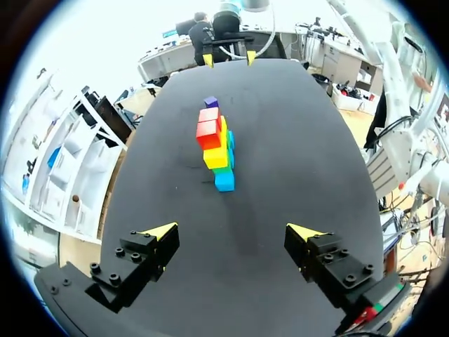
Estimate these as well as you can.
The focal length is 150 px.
Prompt: How wide must the gripper open to fit around the red cube at (x=208, y=131)?
Response: I'd put it at 3.2 centimeters.

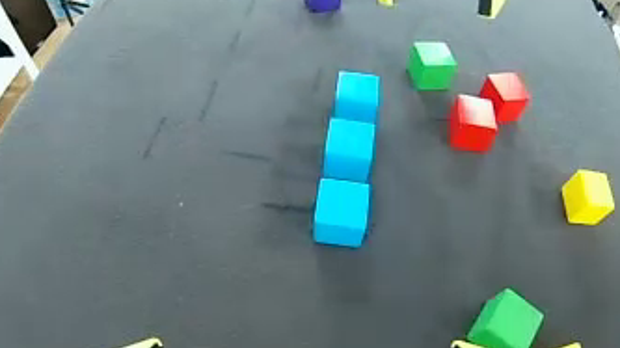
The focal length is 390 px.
Prompt: How wide must the gripper open to fit around the blue cube at (x=343, y=203)?
Response: I'd put it at 3.1 centimeters.

